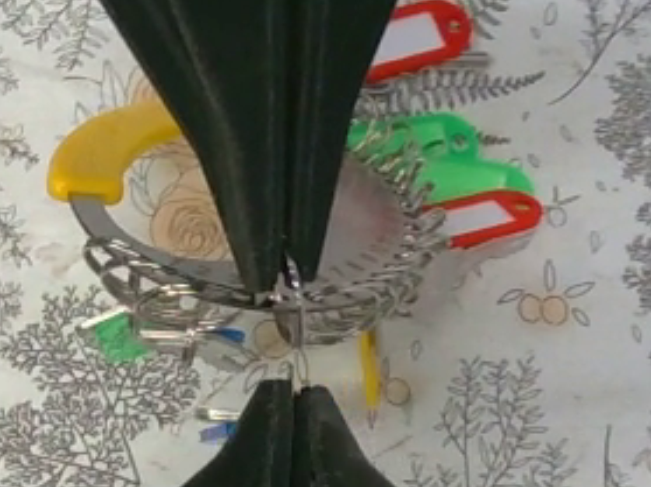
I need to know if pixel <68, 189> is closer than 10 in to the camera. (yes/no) Yes
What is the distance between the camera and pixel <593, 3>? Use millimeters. 324 mm
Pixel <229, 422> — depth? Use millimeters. 273 mm
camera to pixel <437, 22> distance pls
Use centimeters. 31.0 cm
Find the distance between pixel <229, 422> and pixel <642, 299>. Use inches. 5.5 in
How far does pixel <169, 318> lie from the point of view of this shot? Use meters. 0.189 m
